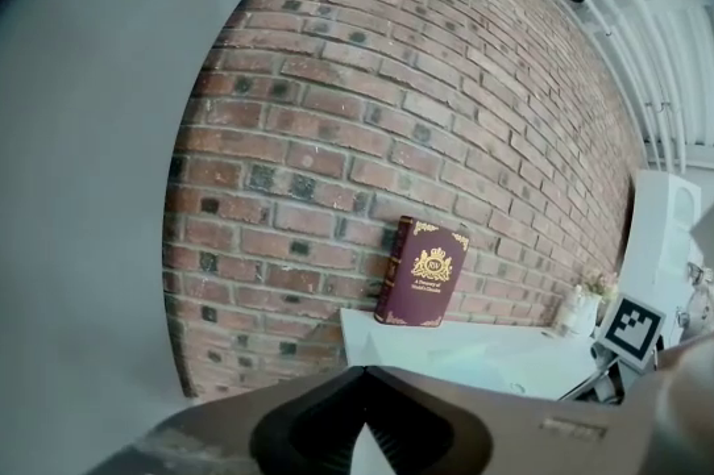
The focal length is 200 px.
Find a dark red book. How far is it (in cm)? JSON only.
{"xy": [427, 254], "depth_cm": 37.4}
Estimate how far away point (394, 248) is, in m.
0.377
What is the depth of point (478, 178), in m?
0.405
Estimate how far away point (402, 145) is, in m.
0.355
